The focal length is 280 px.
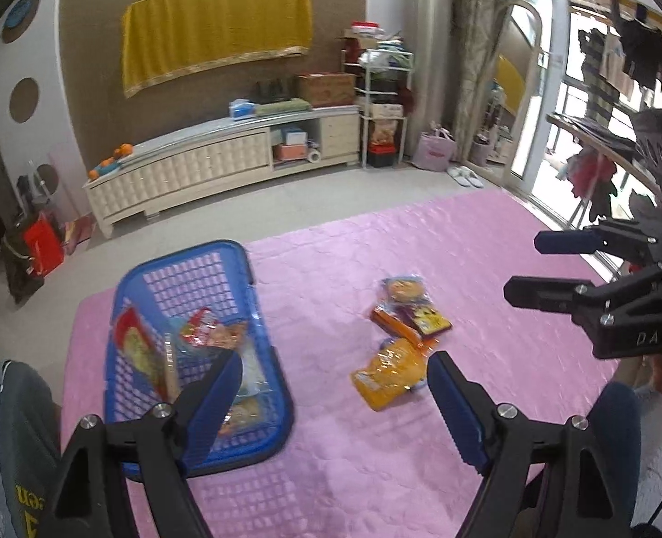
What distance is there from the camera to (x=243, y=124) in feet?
4.37

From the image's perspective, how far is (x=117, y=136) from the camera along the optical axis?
1.27 metres

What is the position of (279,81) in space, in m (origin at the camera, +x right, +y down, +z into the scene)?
(-0.333, -1.212, 1.507)

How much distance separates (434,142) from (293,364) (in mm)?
1798

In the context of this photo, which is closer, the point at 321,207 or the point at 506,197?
the point at 506,197

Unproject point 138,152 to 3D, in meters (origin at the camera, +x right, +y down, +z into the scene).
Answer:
(-1.057, -0.650, 1.189)

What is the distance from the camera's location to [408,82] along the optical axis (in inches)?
58.19

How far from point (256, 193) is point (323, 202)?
0.40m

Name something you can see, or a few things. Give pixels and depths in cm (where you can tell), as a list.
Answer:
- orange stick pack (395,327): 37.8 cm
- pink mat (466,253): 52.0 cm
- blue plastic basket (122,299): 27.8 cm
- purple packet (427,317): 38.6 cm
- clear-wrapped snack (404,290)
- long white TV cabinet (218,161): 140.9 cm

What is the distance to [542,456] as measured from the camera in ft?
0.17

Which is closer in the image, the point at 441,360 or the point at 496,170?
the point at 441,360

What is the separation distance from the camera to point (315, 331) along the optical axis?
15.58 inches

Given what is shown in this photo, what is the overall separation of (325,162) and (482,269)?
56.75 inches

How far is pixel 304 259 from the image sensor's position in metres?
0.51

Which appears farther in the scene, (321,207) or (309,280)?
(321,207)

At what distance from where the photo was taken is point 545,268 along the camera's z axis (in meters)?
0.49

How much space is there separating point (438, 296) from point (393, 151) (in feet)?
5.24

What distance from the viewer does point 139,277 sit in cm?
31.1
